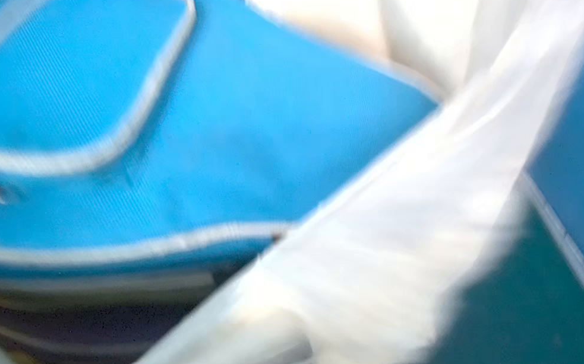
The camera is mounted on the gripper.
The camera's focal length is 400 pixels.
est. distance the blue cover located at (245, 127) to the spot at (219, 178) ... 3.0 cm
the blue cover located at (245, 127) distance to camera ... 19.5 cm
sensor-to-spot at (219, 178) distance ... 18.0 cm
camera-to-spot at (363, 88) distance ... 21.9 cm
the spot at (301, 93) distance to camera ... 21.1 cm
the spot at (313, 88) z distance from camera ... 21.5 cm
